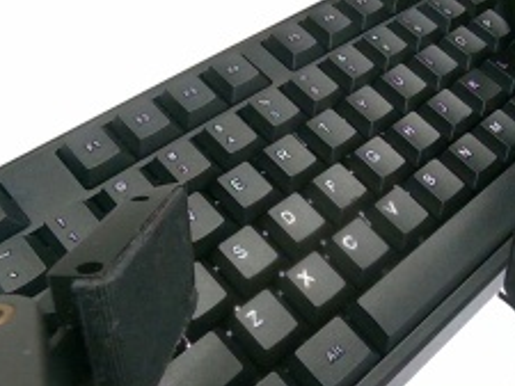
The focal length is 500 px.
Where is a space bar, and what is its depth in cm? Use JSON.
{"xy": [417, 284], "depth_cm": 14.9}
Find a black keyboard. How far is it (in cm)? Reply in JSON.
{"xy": [355, 135], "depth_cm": 16.9}
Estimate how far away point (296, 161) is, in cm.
16.1
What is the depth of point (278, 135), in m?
0.17
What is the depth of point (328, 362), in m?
0.13
